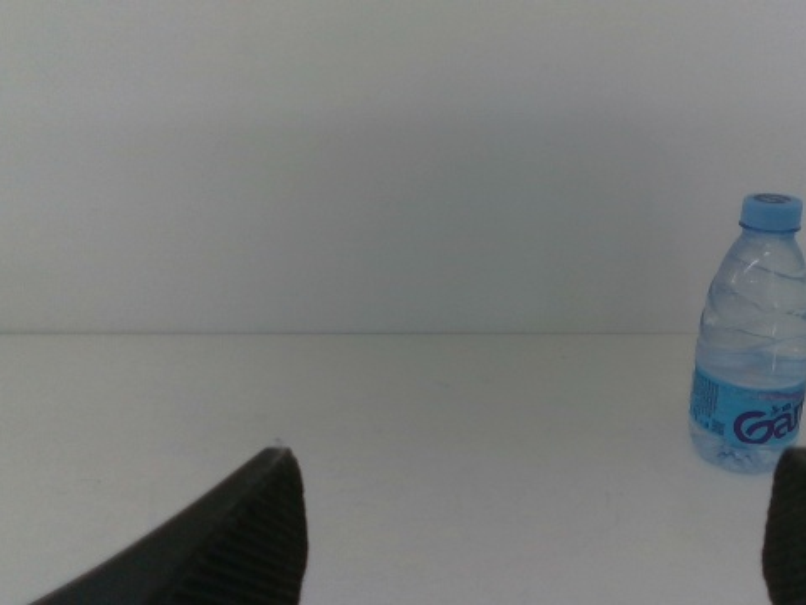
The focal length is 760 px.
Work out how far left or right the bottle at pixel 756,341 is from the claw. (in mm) Close to 141 millimeters right.
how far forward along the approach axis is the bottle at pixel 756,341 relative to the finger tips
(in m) Around 0.302 meters to go.
